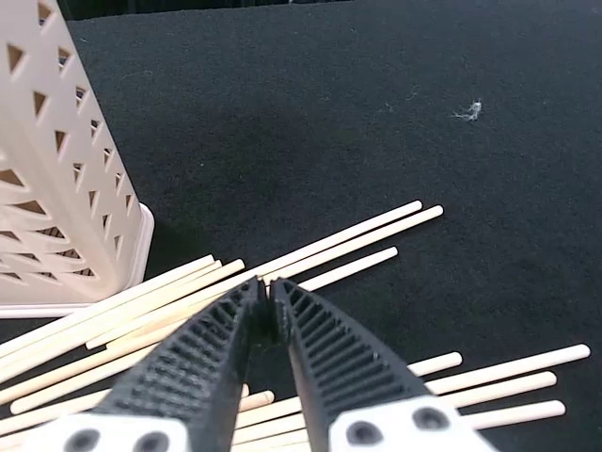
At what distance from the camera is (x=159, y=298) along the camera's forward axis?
0.213m

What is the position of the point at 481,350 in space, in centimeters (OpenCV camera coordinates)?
(8.5, 6.0, 19.7)

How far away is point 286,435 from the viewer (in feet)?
0.577

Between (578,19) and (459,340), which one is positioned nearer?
(459,340)

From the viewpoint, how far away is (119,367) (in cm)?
19.5

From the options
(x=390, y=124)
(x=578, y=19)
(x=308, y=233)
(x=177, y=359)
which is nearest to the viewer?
(x=177, y=359)

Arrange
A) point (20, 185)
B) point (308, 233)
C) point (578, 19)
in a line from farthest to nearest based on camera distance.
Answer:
point (578, 19), point (308, 233), point (20, 185)

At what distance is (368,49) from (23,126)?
0.277m

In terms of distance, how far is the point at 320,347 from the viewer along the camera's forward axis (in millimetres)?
103

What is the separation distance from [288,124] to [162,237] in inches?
4.56

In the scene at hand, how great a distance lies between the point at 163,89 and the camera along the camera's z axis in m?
0.323

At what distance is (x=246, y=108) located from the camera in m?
0.306

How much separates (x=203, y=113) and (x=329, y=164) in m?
0.102

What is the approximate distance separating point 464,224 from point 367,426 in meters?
0.185

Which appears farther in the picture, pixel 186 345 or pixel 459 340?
pixel 459 340

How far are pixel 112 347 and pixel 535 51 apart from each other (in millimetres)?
357

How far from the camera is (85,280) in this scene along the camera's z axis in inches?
7.66

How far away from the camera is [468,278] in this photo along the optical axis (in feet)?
0.718

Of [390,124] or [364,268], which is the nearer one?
[364,268]

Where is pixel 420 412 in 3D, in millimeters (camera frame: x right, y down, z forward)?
(23, 35, 79)

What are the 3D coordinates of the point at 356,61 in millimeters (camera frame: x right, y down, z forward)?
(48, -124, 335)

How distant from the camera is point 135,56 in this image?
35.0 centimetres

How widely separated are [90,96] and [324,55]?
0.702 feet
